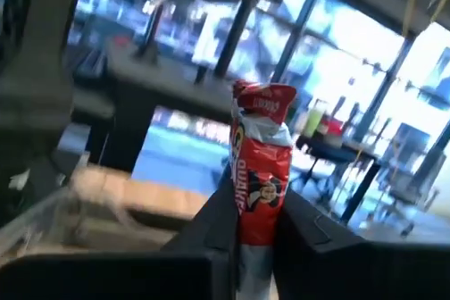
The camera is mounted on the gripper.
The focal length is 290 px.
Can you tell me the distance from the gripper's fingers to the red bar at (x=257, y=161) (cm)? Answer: 3.1 centimetres
